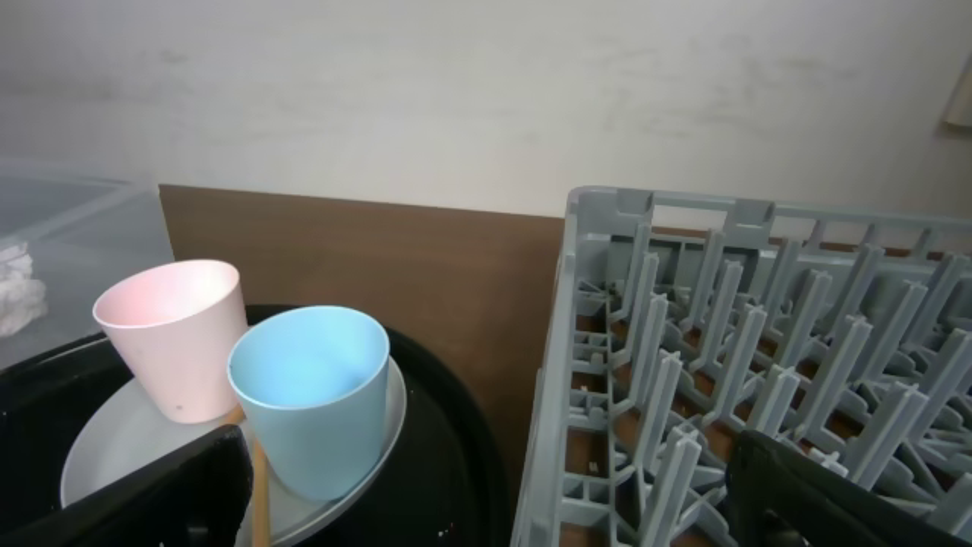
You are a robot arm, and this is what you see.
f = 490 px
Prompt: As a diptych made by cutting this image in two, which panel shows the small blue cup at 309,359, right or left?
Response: left

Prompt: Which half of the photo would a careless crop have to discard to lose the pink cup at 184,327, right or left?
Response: left

